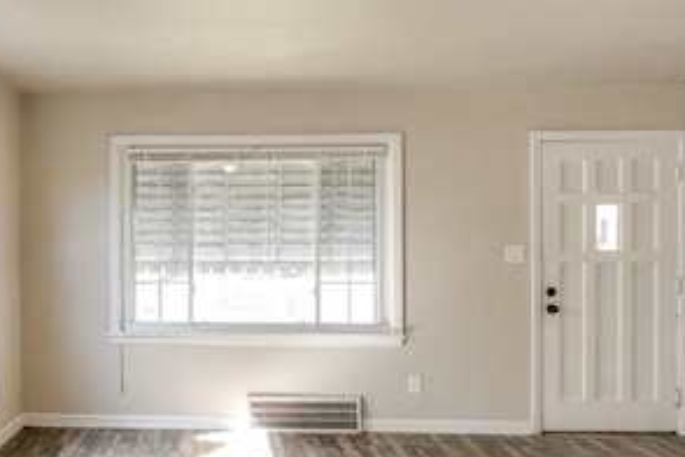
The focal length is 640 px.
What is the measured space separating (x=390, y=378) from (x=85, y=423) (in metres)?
2.19

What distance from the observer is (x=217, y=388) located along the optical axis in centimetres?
442

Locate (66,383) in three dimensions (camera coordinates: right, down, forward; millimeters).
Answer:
(-1979, 1117, 4239)

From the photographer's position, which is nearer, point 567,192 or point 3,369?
point 3,369

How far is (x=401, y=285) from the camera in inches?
184

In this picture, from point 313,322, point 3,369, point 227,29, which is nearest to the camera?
point 227,29

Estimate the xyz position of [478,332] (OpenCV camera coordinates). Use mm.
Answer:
(879, 731, 4763)

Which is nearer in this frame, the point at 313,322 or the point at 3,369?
the point at 3,369

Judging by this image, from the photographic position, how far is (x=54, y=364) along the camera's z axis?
4228mm

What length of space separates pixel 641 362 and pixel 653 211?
3.35ft

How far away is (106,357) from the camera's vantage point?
430 centimetres

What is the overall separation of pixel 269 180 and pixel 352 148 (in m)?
0.63

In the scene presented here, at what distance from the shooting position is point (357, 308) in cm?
471

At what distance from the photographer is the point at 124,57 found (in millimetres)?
3584

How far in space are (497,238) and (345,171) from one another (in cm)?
113

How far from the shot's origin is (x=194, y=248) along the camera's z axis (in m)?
4.49

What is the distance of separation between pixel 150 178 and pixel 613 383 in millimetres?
3486

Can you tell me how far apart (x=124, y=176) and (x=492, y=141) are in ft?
8.46

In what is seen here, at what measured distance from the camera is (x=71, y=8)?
9.15ft

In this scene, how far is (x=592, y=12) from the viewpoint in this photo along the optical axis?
3.43m

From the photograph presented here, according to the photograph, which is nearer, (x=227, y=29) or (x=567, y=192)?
(x=227, y=29)

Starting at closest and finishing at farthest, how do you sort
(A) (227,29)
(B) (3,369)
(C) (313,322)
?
(A) (227,29) → (B) (3,369) → (C) (313,322)

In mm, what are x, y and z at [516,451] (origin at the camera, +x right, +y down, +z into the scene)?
(1041, 1427, 4394)
